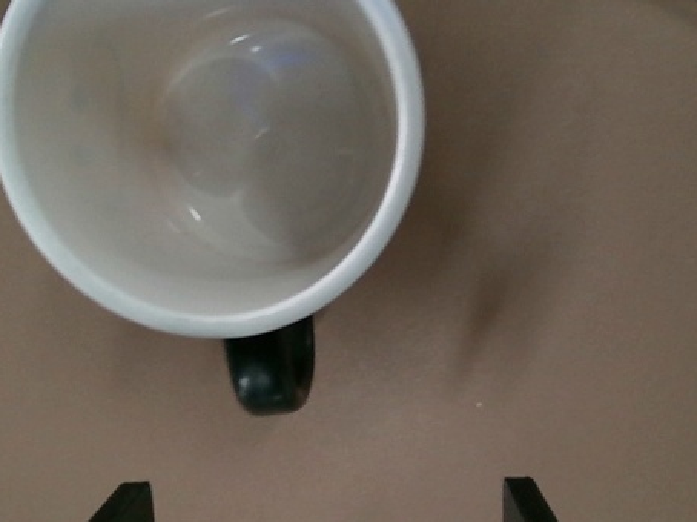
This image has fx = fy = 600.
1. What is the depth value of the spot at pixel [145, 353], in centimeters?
22.8 centimeters
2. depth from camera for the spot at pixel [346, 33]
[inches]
8.2 inches
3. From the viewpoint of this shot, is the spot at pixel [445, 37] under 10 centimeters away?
No
